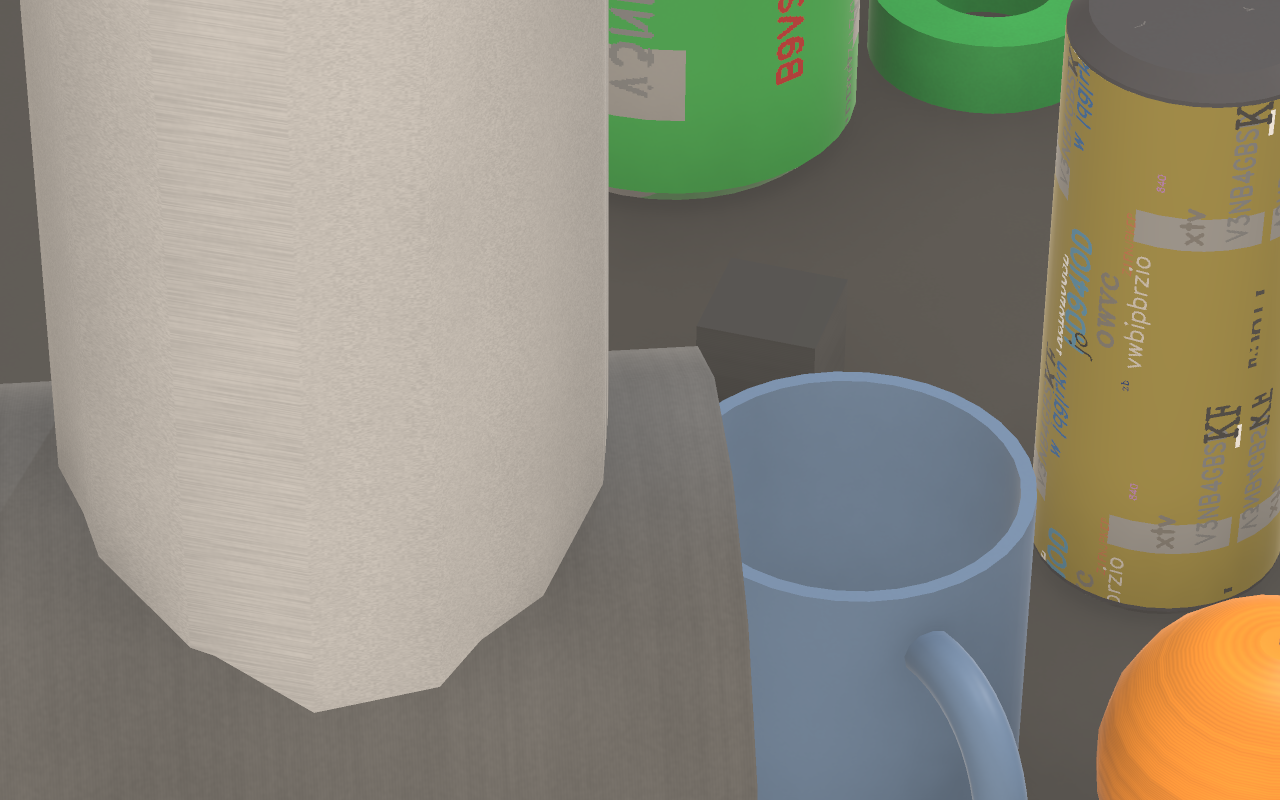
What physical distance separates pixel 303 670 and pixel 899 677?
0.286m

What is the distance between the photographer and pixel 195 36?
1.824 ft

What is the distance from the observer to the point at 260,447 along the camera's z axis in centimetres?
58.8

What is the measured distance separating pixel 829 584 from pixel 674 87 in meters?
0.166

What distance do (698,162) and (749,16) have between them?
4.0 cm

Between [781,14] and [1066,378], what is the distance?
0.151 meters

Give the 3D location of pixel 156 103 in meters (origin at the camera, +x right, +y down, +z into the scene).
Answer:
(-0.058, -0.035, 0.563)

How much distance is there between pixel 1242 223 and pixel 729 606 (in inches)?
12.76

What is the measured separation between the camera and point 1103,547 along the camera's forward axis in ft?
3.181

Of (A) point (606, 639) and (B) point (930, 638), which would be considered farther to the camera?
(B) point (930, 638)

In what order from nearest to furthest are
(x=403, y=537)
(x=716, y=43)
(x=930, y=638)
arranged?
1. (x=403, y=537)
2. (x=930, y=638)
3. (x=716, y=43)

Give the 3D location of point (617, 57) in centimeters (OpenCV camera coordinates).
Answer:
(-0.5, -7.8, 107.0)

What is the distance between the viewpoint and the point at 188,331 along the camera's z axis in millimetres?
581

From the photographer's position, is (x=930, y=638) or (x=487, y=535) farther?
(x=930, y=638)

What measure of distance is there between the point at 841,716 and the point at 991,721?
0.037m

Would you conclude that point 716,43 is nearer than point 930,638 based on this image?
No

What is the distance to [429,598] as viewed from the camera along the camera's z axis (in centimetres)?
60.4

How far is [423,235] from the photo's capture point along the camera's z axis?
0.572 m

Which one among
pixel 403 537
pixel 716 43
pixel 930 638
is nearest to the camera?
pixel 403 537

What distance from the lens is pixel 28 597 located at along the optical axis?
61.2 centimetres

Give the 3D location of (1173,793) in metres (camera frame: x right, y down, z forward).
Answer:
(0.099, 0.073, 0.873)

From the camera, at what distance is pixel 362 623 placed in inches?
23.78

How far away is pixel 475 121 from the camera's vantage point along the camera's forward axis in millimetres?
568
